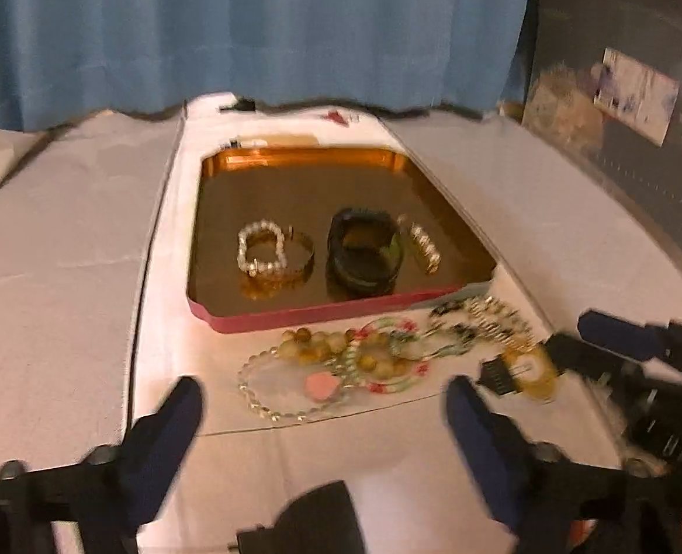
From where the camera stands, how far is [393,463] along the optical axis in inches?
7.23

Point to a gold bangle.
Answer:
(300, 254)

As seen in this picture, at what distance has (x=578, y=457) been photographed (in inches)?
7.30

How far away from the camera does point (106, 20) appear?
14.73 inches

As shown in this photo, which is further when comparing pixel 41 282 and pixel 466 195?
pixel 466 195

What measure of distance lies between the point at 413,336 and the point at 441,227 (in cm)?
15.2

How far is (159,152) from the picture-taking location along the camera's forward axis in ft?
1.41

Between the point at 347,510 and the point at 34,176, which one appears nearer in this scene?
the point at 347,510

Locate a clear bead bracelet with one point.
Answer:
(267,394)

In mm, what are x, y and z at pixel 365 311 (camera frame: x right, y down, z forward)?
(18, 25, 256)

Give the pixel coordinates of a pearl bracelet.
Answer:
(260,248)

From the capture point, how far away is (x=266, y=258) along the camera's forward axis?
29.2cm

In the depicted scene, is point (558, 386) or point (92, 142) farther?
point (92, 142)

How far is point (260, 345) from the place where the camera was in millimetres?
233

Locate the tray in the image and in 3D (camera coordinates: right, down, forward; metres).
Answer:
[267,321], at (-0.049, 0.030, 0.238)

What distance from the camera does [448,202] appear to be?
0.36 meters

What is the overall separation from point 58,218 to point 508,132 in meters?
0.76

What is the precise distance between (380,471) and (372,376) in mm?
62

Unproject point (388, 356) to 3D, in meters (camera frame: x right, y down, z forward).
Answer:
(0.031, 0.051, 0.228)

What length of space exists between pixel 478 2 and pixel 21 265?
0.77 meters

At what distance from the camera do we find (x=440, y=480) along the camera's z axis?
177mm

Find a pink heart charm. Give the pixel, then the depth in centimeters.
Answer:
(322, 386), 21.4 centimeters
